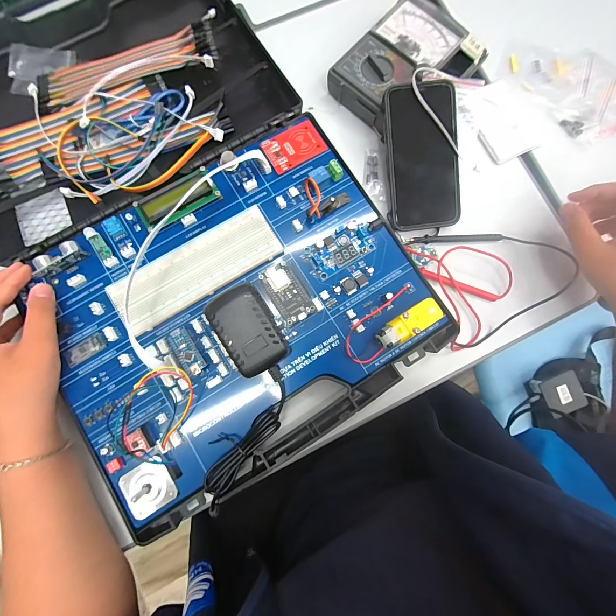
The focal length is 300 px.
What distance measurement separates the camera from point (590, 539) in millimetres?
143

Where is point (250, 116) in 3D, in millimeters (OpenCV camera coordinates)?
(-67, -221, 345)

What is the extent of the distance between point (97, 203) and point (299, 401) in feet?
0.99

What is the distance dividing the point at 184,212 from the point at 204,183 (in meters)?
0.04

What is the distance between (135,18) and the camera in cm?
37.9

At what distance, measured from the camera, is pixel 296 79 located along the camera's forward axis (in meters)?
0.37

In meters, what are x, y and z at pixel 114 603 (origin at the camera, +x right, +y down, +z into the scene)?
(-0.175, 0.267, 0.270)

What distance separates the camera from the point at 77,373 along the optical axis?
0.28 meters

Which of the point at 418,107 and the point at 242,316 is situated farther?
the point at 418,107

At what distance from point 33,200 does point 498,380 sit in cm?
78.6

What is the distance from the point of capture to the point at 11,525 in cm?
23.5

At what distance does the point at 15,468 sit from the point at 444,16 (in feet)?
2.06

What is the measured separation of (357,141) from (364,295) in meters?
0.20

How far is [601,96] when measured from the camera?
1.212ft

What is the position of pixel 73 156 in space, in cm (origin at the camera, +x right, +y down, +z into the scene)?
(-25.7, -16.6, 32.7)

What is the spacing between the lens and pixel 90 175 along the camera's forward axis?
12.91 inches

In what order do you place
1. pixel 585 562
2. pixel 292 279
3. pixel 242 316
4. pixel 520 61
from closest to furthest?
pixel 585 562, pixel 242 316, pixel 292 279, pixel 520 61

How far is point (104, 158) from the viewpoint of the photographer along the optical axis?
32.4 cm

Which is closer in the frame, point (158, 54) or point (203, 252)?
point (203, 252)

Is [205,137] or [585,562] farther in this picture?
[205,137]

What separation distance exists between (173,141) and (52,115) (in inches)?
5.48

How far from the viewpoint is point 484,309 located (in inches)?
13.25

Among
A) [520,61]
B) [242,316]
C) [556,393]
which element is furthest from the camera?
[556,393]
